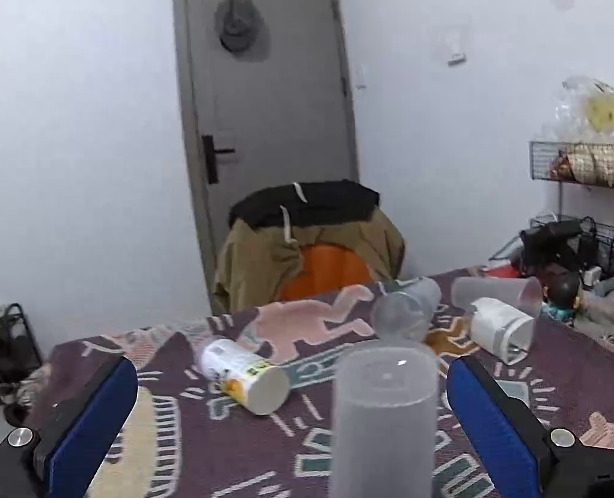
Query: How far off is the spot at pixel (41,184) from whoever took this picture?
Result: ~141.5 cm.
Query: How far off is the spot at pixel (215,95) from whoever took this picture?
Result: ~162.3 cm.
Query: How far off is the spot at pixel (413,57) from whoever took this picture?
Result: ~129.8 cm.
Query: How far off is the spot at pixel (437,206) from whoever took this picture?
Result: ~140.7 cm.
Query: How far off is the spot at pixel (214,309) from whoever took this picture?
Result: ~181.9 cm.
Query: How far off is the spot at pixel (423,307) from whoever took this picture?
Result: ~48.9 cm.
